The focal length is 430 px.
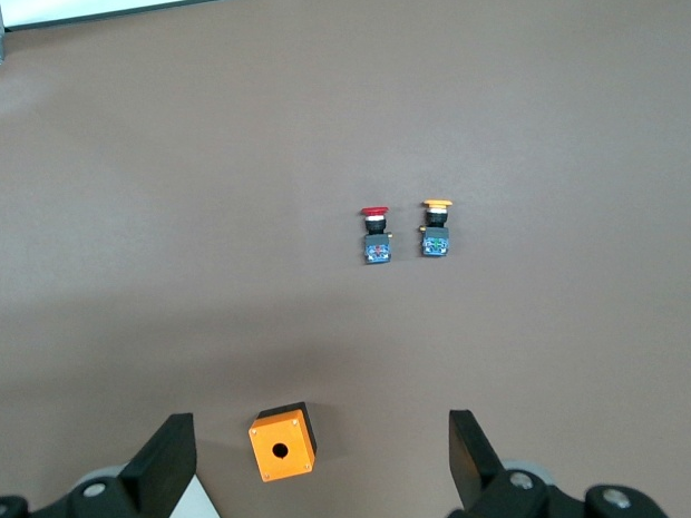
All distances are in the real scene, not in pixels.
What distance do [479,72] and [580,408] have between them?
0.506 meters

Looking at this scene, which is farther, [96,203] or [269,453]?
[96,203]

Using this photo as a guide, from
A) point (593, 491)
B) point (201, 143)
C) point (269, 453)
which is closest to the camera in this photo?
point (593, 491)

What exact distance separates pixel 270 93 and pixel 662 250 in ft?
1.978

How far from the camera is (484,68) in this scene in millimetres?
601

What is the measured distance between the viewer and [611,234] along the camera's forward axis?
0.605 metres

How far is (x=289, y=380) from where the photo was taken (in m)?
0.648

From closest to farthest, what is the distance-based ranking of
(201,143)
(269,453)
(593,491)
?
1. (593,491)
2. (269,453)
3. (201,143)

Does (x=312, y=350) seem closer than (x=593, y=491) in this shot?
No

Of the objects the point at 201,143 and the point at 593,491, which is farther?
the point at 201,143

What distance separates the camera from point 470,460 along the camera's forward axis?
119mm

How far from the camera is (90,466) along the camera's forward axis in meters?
0.676

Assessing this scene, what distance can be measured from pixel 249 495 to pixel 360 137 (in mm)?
569

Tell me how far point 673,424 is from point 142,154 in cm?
87.5

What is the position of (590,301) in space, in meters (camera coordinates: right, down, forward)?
(0.352, 0.061, 0.613)

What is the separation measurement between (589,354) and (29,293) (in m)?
0.846

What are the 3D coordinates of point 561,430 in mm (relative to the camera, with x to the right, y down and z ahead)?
(319, 254, 627)

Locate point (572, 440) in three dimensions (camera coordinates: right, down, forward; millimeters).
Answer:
(336, 269, 627)

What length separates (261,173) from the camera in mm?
630

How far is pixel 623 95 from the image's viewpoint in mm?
592

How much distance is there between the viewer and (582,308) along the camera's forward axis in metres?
0.614

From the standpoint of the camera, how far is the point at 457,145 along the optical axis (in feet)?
2.002

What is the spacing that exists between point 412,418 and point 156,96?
0.608 meters
